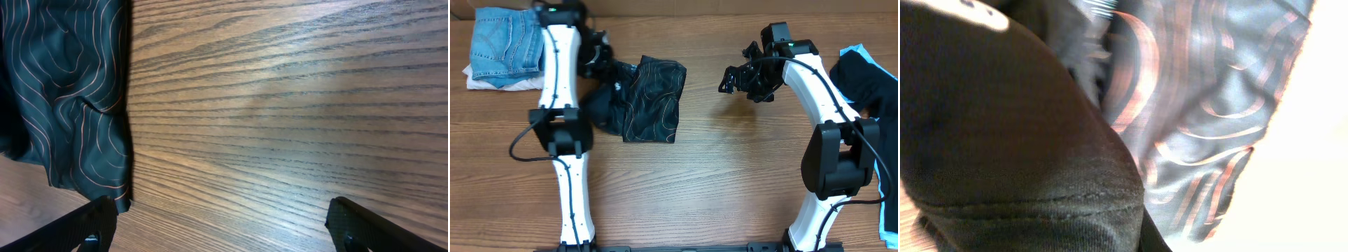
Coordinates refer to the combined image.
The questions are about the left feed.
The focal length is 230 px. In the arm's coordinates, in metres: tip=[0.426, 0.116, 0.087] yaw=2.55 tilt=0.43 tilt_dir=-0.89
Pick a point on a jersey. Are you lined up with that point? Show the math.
Jersey: pixel (63, 92)
Going straight down, the gripper lands at: (271, 137)
Error right in the picture ≈ -0.232 m
Error up in the picture ≈ 0.021 m
Picture right, in the arm's axes = (cos(yaw), sin(yaw)) = (cos(2.55), sin(2.55)) = (-0.830, 0.558)
Picture up, in the arm's axes = (-sin(yaw), cos(yaw)) = (-0.558, -0.830)
Move = error right * picture right + error up * picture up = -0.232 * (-0.830, 0.558) + 0.021 * (-0.558, -0.830) = (0.181, -0.147) m
New position = tip + move = (0.426, 0.116) + (0.181, -0.147) = (0.607, -0.031) m
Distance to move = sqrt(0.181^2 + (-0.147)^2) = 0.233 m
Lined up (within 0.02 m)? 0.233 >= 0.02, so no
